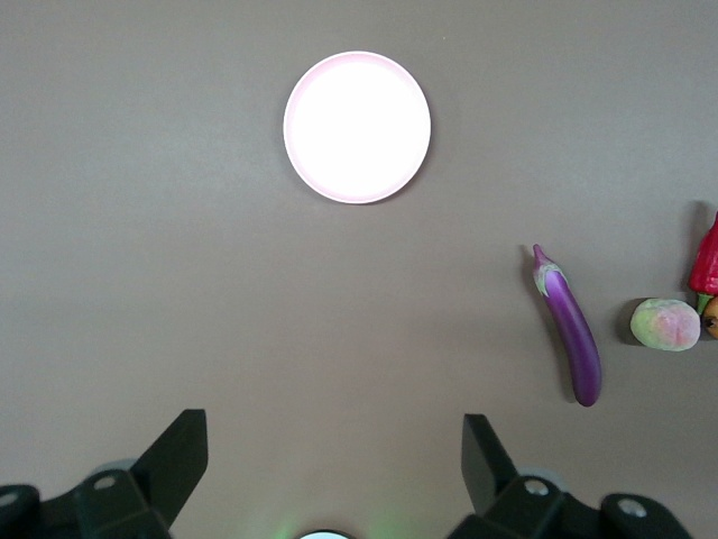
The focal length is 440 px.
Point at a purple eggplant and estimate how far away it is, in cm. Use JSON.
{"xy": [585, 362], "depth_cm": 61.1}
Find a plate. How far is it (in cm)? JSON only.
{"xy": [357, 120], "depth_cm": 59.8}
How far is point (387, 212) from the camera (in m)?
0.624
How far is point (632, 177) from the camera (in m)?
0.602
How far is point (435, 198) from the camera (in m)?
0.618
